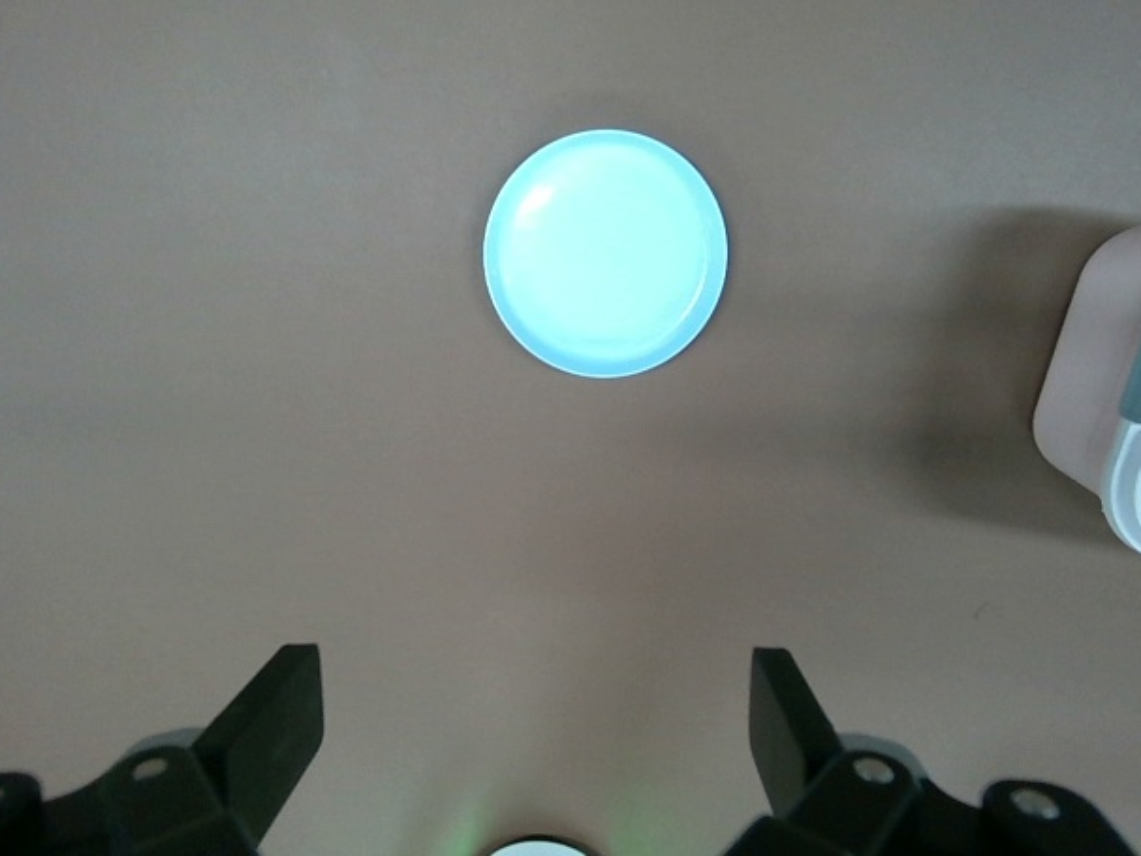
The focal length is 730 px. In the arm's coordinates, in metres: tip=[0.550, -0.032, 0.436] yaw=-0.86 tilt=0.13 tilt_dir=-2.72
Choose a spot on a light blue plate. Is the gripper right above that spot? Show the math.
Light blue plate: pixel (606, 226)
Where the gripper would land: (587, 377)
Gap right in the picture ≈ 0.017 m
Gap up in the picture ≈ 0.116 m
Picture right, in the arm's axes = (cos(yaw), sin(yaw)) = (cos(-0.86), sin(-0.86)) = (0.652, -0.758)
Picture up, in the arm's axes = (-sin(yaw), cos(yaw)) = (0.758, 0.652)
Move = gap right × picture right + gap up × picture up = 0.017 × (0.652, -0.758) + 0.116 × (0.758, 0.652) = (0.099, 0.063) m
Goal = tip + move = (0.550, -0.032) + (0.099, 0.063) = (0.649, 0.031) m
Length of the move = √(0.099² + 0.063²) = 0.117 m
Lined up (within 0.02 m)? 0.117 ≥ 0.02, so no
